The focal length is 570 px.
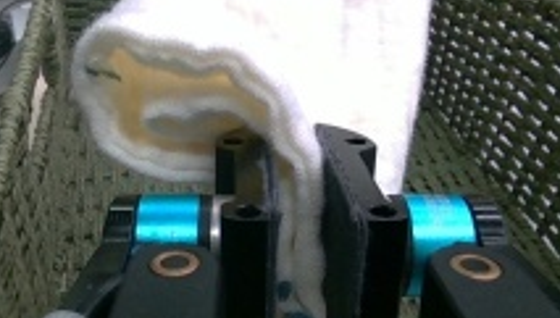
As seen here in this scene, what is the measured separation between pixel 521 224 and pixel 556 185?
0.112 ft

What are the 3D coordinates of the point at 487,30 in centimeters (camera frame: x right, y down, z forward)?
(11.8, -7.4, 33.4)

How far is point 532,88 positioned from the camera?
30.4cm

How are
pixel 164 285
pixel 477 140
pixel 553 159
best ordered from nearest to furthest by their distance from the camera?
pixel 164 285 → pixel 553 159 → pixel 477 140

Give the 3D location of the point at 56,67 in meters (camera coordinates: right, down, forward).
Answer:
(-0.116, -0.048, 0.287)

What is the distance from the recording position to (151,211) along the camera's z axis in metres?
0.086

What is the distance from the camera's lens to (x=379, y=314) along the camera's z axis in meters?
0.082

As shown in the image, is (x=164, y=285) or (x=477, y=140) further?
(x=477, y=140)

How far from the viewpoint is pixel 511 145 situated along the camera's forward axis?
0.327 meters

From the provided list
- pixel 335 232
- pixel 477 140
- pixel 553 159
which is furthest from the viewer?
pixel 477 140

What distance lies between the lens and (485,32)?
33.8 centimetres

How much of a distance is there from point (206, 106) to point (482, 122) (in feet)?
0.902

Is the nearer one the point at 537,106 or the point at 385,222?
the point at 385,222

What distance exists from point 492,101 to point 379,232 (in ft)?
0.932

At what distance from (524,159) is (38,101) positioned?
25.2 centimetres

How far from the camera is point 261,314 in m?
0.082

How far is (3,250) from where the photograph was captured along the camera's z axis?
6.76 inches

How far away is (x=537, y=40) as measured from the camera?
297 mm

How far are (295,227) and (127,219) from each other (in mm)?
29

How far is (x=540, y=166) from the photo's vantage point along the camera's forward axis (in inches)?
12.00

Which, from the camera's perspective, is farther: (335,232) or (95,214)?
(95,214)

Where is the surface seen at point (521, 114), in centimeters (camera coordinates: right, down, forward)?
(12.8, -2.4, 31.4)
